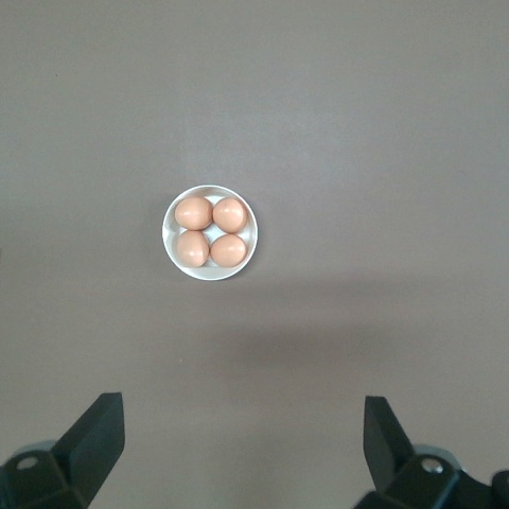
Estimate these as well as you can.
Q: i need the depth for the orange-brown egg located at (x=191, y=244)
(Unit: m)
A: That's 0.515 m.
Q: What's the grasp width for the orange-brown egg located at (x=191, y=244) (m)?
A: Something like 0.040 m.
